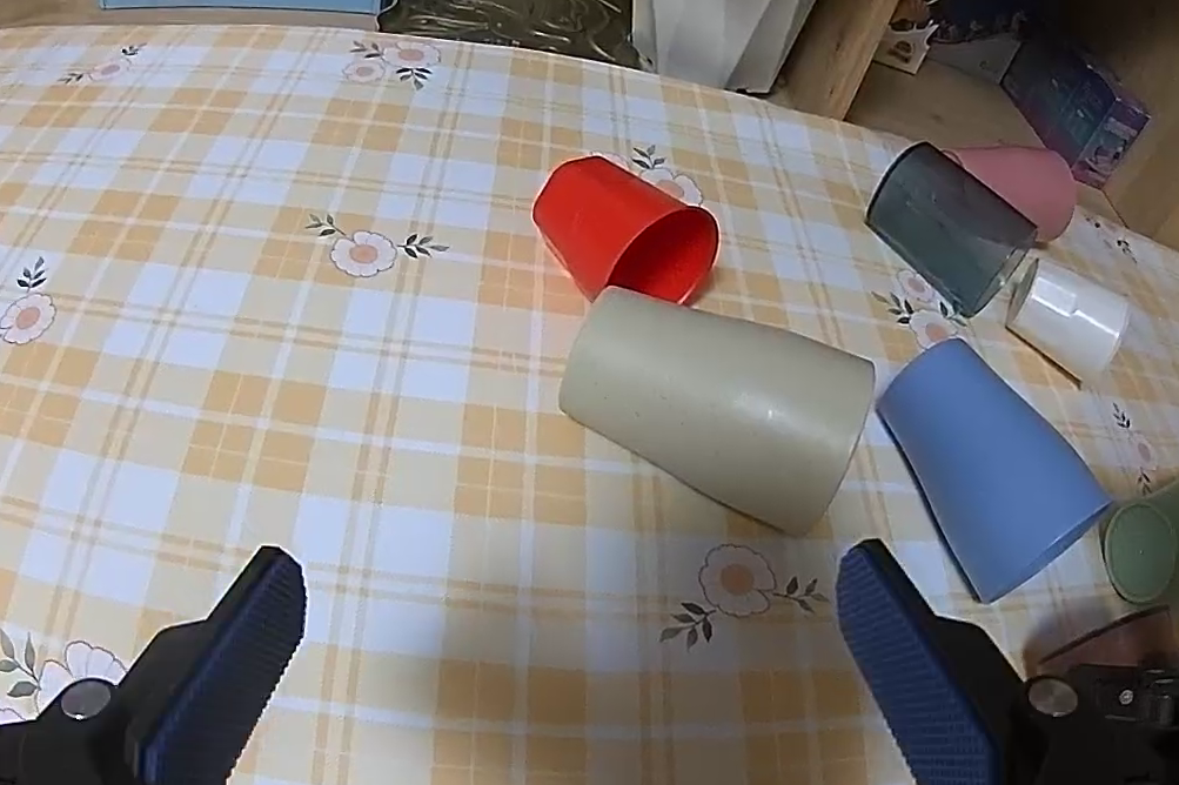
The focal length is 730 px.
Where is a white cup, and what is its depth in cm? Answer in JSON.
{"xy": [1071, 314], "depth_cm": 35.0}
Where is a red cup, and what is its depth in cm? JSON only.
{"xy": [628, 243], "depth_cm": 28.5}
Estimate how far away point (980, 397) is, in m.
0.268
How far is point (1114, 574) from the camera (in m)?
0.284
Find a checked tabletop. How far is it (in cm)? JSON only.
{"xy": [160, 320], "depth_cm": 28.2}
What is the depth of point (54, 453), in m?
0.231
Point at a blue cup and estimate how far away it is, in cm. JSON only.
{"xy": [987, 467], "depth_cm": 25.1}
